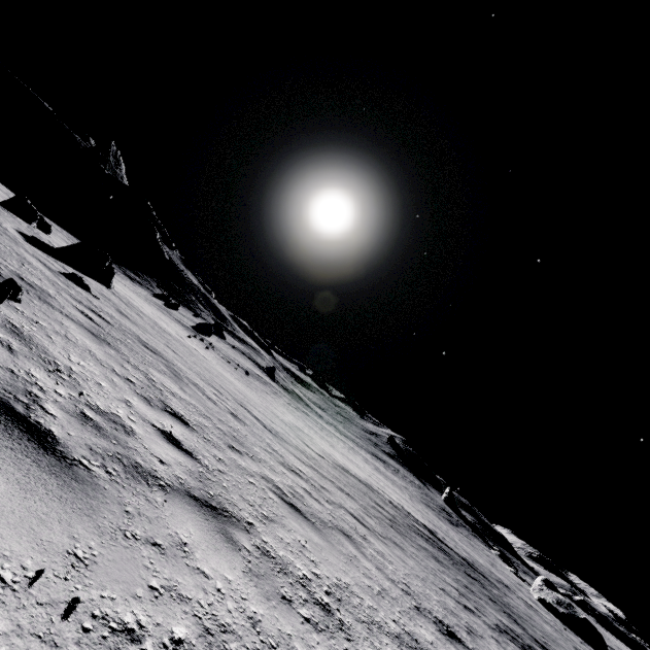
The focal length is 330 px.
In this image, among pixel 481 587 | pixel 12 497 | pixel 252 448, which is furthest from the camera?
pixel 481 587

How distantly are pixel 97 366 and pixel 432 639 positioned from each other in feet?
19.3

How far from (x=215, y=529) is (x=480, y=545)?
183 feet

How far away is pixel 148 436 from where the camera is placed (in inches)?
139

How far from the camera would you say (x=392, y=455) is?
77.8 metres

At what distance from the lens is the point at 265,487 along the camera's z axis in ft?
16.7

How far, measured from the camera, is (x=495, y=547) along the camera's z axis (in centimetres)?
5719

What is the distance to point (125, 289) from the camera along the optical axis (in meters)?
20.9

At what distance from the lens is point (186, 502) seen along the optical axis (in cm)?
289

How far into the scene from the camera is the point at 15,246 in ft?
24.5

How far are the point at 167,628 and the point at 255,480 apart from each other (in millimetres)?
3551

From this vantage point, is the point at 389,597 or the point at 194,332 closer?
the point at 389,597

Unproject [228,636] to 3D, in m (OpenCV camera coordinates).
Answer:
(-0.56, 1.79, 1.88)

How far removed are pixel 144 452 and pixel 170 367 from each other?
5556 mm

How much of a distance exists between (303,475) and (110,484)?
6.75m

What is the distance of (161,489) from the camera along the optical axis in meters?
2.75

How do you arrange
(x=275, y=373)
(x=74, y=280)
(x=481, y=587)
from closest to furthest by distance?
(x=74, y=280), (x=481, y=587), (x=275, y=373)

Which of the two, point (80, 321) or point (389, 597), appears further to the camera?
point (80, 321)

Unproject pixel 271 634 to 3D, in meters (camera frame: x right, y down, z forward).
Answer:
(-0.36, 2.05, 2.17)

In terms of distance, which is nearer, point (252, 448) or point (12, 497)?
point (12, 497)

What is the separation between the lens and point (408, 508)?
22.0m

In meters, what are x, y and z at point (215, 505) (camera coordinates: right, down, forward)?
(-1.09, 1.80, 3.26)

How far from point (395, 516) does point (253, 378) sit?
52.8 ft
